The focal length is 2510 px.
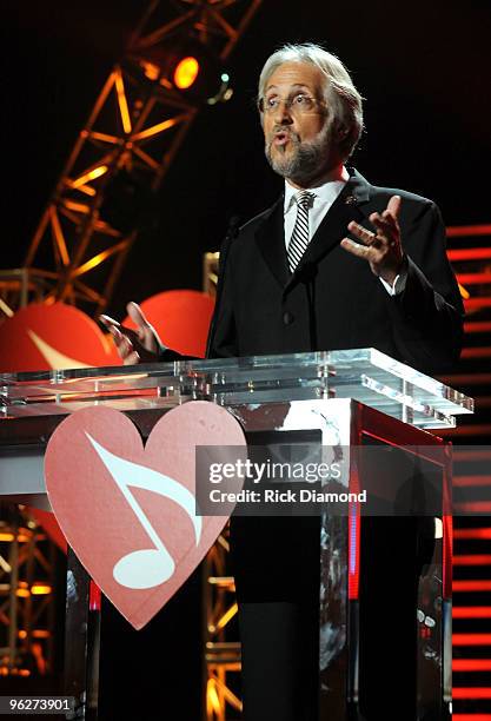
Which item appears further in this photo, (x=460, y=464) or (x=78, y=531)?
(x=460, y=464)

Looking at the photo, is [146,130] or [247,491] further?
[146,130]

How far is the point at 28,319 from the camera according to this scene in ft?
34.3

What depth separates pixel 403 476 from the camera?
422 cm

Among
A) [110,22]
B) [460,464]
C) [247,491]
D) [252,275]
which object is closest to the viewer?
[247,491]

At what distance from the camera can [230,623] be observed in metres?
11.2

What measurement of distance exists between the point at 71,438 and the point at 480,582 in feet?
18.5

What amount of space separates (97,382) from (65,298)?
8.52m

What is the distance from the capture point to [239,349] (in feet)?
17.3

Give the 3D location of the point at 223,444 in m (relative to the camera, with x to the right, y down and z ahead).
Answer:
(-0.03, 0.13, 3.86)

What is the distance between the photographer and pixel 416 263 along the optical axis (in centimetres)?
513

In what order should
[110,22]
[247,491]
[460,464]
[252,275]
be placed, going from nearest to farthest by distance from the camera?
[247,491] → [252,275] → [460,464] → [110,22]

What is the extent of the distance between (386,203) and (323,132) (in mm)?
273

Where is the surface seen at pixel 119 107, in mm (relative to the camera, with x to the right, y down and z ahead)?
(-635, -1272, 12625)

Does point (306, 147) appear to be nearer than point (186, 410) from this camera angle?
No

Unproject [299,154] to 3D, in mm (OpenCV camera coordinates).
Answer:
(117, -444, 5414)

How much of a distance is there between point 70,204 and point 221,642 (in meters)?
2.84

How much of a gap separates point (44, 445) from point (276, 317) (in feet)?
3.14

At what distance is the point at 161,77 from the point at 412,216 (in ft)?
23.3

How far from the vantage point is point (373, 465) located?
388 cm

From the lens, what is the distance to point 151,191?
12.0m

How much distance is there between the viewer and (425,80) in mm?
9773

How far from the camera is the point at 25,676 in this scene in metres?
11.9
